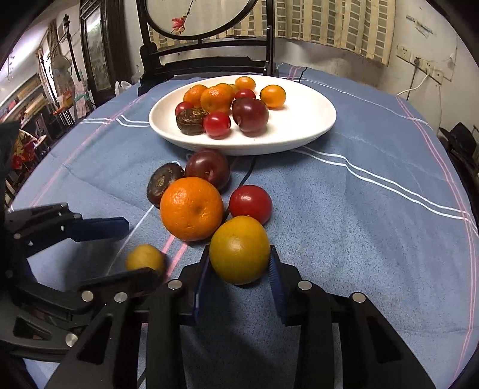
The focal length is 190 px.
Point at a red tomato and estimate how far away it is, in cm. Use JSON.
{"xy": [250, 200], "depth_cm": 12.2}
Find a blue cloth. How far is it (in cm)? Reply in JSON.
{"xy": [368, 203], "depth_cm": 14.7}
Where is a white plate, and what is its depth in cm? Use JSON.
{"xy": [307, 115], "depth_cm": 23.0}
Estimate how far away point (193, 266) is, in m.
0.10
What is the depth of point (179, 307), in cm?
6.7
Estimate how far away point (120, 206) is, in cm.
16.0
